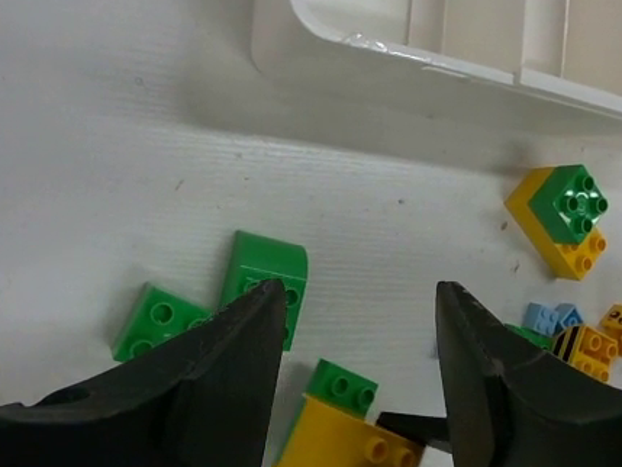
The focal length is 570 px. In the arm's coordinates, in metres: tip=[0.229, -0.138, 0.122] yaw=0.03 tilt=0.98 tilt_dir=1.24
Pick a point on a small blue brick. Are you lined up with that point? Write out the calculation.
Small blue brick: at (540, 316)
Where the gripper would land, going straight down: (261, 268)
Offset right in the image ≈ 0.168 m
Offset up in the image ≈ -0.036 m
Image right, in the arm's axes = (cos(yaw), sin(yaw)) = (cos(0.03), sin(0.03)) = (1.000, 0.030)
Image up, in the arm's axes = (-sin(yaw), cos(yaw)) = (-0.030, 1.000)
Move = offset right × image right + offset up × image up = 0.168 × (1.000, 0.030) + (-0.036) × (-0.030, 1.000) = (0.169, -0.031) m
Goal = tip + move = (0.229, -0.138) + (0.169, -0.031) = (0.398, -0.169) m
Distance to move = √(0.169² + (-0.031)²) = 0.172 m
Lined up (within 0.02 m)? 0.172 ≥ 0.02, so no
